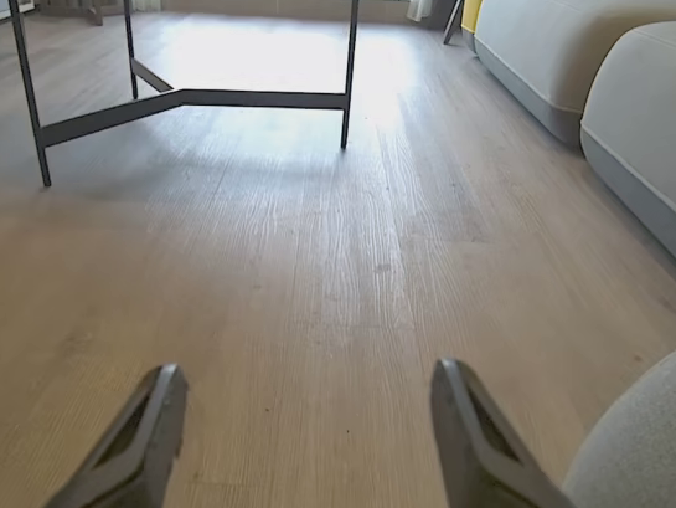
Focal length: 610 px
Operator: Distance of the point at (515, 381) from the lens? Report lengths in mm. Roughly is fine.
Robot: 777 millimeters
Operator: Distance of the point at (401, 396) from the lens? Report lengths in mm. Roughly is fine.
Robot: 738 millimeters
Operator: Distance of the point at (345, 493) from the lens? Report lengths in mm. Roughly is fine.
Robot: 606 millimeters
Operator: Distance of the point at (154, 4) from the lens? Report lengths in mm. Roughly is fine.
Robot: 3183 millimeters
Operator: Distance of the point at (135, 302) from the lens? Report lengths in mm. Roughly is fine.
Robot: 881 millimeters
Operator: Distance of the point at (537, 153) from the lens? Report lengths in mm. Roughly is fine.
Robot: 1523 millimeters
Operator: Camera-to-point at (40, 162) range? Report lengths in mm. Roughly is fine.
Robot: 1203 millimeters
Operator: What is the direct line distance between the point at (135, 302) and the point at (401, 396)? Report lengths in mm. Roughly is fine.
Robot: 412 millimeters
